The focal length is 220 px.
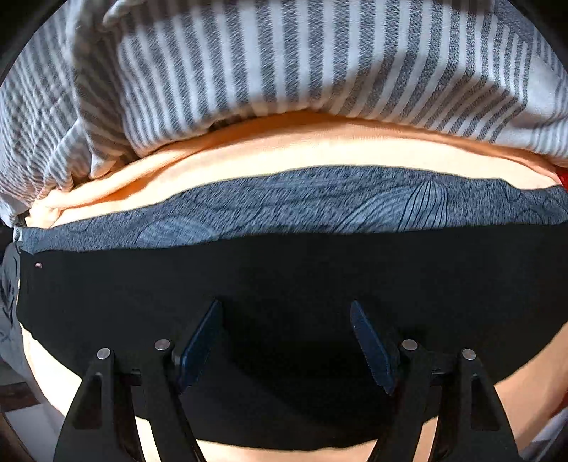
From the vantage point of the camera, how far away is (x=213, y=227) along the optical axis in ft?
0.472

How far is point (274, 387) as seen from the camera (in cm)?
12.2

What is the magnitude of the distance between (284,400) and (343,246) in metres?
0.109

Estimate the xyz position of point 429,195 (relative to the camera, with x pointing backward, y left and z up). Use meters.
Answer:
(-0.124, -0.096, 0.033)

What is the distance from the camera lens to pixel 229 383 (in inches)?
4.85

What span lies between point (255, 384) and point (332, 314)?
69 millimetres

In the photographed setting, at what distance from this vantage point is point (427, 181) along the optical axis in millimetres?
124

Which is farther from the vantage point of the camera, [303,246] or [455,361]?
[303,246]

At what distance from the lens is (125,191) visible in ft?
0.480

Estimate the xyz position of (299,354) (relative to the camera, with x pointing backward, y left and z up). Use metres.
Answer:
(-0.126, -0.007, -0.068)

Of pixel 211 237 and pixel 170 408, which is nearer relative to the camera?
pixel 170 408

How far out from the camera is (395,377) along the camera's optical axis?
2.55 inches

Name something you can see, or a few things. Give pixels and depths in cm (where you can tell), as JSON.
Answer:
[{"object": "blue-grey patterned band", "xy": [301, 206]}, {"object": "pants", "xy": [284, 270], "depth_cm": 13.7}, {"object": "peach bed sheet", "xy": [319, 149]}, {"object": "rumpled grey-and-white striped duvet", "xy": [284, 71]}]

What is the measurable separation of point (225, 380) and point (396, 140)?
19.5 centimetres

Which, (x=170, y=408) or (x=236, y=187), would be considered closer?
(x=170, y=408)

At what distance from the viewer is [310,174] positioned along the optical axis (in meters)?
0.136

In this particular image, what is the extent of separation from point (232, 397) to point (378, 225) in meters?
0.150

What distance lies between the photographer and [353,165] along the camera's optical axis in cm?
13.0
